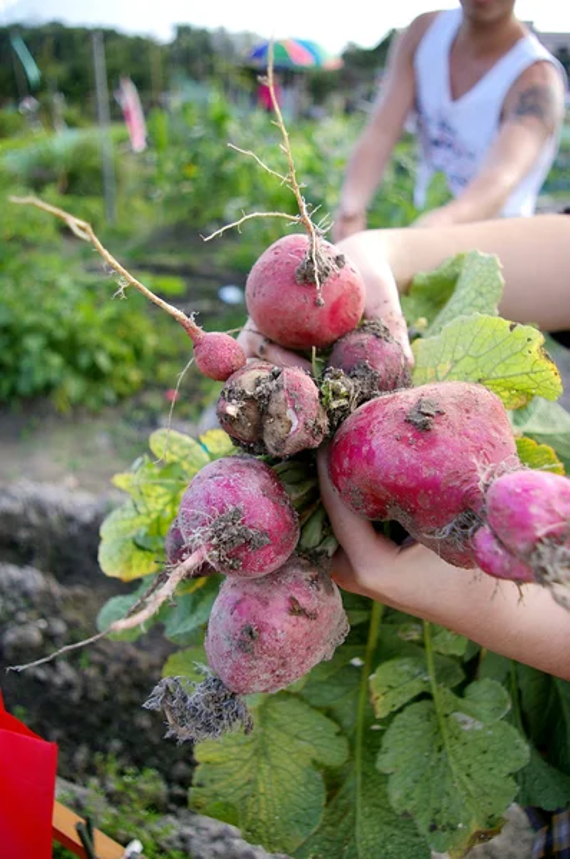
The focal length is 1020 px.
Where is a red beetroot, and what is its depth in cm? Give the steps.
Position in the image: (424, 458)
Edges: (332, 481), (511, 435)
Span in the image = sqrt((511 - 332)^2 + (481 - 435)^2) = 185 px
Real span: about 8.2 cm
Distance from the camera = focal length * real span / span in the image = 1020 * 8.2 / 185 = 45.2 cm
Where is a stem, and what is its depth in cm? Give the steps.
Position in the image: (365, 695)
Edges: (357, 815), (377, 603)
Span in the image = sqrt((377 - 357)^2 + (815 - 603)^2) = 213 px
Real span: about 12.6 cm
Distance from the camera = focal length * real span / span in the image = 1020 * 12.6 / 213 = 60.3 cm
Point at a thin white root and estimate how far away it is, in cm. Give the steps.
Position in the image: (109, 259)
Edges: (10, 196), (201, 335)
Span in the image = sqrt((201 - 10)^2 + (335 - 196)^2) = 236 px
Real span: about 11.7 cm
Distance from the camera = focal length * real span / span in the image = 1020 * 11.7 / 236 = 50.6 cm
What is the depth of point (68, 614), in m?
0.832
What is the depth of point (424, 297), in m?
0.625
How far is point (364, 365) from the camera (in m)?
0.495
